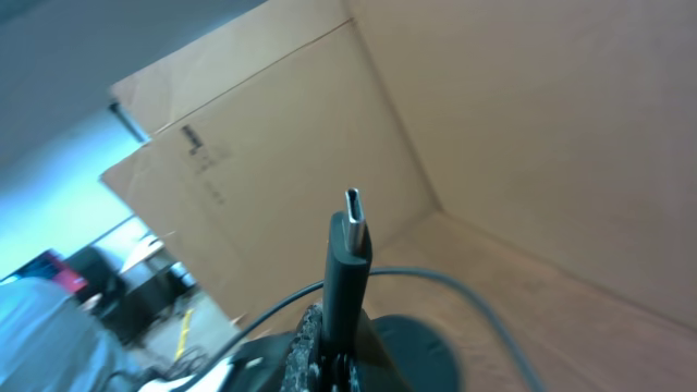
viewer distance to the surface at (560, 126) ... 0.53 m
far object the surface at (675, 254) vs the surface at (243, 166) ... the surface at (243, 166)
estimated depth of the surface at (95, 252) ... 3.78 m
